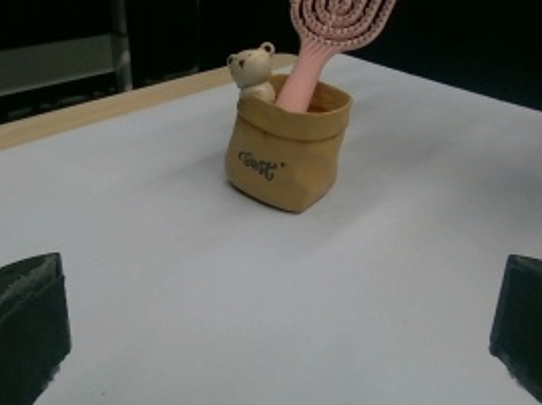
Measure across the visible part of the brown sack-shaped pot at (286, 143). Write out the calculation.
Real size ≈ 7.4 cm
Opposite edges: (234, 130), (335, 153)
Size in the image = √((335 − 234)² + (153 − 130)²) = 104 px
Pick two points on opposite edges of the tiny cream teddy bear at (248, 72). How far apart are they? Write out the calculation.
Real size ≈ 2.5 cm
Opposite edges: (231, 72), (269, 72)
Size in the image = 269 − 231 = 38 px
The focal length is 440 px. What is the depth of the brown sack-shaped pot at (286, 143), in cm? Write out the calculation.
Distance = focal length × real size / size in the image = 440 × 7.4 / 104 = 31.3 cm
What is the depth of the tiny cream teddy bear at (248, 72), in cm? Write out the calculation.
Distance = focal length × real size / size in the image = 440 × 2.5 / 38 = 28.9 cm
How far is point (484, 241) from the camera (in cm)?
31.6
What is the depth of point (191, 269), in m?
0.27
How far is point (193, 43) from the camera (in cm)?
210.7
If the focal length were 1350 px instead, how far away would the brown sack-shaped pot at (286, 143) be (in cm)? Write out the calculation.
Distance = focal length × real size / size in the image = 1350 × 7.4 / 104 = 96.1 cm
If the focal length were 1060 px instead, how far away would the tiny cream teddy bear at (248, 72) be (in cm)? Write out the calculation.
Distance = focal length × real size / size in the image = 1060 × 2.5 / 38 = 69.7 cm
